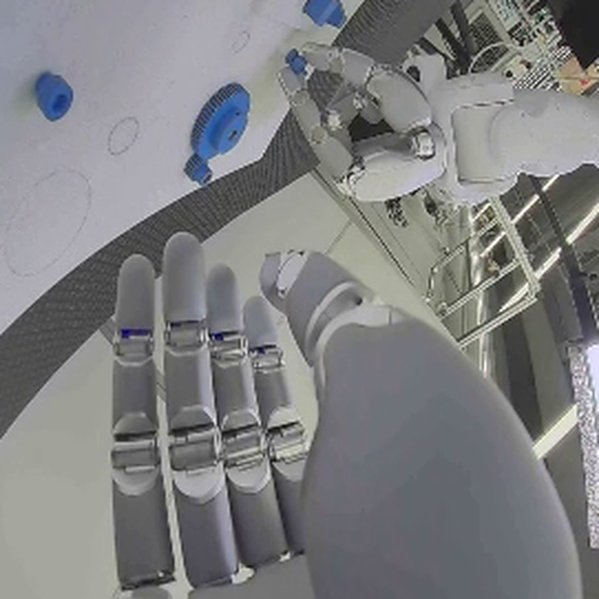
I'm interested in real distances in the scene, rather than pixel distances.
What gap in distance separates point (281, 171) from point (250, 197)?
76mm

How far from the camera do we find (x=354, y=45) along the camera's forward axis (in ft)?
1.17

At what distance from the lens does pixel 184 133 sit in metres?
0.23

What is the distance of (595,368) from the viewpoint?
15.79 inches

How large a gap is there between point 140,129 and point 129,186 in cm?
4.4

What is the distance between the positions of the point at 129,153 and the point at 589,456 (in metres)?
0.74

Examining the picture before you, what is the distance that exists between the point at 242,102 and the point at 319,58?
71 mm

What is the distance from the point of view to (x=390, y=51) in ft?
1.54

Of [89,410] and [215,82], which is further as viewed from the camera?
[89,410]

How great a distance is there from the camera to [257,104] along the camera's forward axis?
293mm

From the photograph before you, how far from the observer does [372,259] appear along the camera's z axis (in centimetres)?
114.9

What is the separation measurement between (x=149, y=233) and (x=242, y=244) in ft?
2.18

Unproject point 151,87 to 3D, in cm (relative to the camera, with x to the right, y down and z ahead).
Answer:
(-9.2, -10.7, 16.3)

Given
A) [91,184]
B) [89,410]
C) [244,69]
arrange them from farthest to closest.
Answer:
[89,410] > [244,69] > [91,184]

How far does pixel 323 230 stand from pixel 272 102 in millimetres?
822

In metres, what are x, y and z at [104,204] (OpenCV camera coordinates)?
(-0.143, -0.061, 0.197)

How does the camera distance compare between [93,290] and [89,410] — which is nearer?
[93,290]

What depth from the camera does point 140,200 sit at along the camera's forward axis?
0.777 feet

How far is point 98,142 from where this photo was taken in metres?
0.15

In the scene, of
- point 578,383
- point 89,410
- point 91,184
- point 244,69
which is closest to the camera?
point 91,184

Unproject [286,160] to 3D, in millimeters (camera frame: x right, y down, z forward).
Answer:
(-27, -198, 521)

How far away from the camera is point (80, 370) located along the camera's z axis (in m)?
0.57
